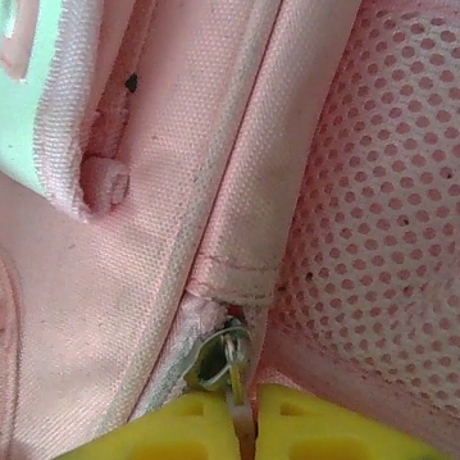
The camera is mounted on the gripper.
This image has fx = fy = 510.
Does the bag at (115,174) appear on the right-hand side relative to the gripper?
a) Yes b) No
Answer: b
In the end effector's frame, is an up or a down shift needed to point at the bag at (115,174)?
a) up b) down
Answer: a
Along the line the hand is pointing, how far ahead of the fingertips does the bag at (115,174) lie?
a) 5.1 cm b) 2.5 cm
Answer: b
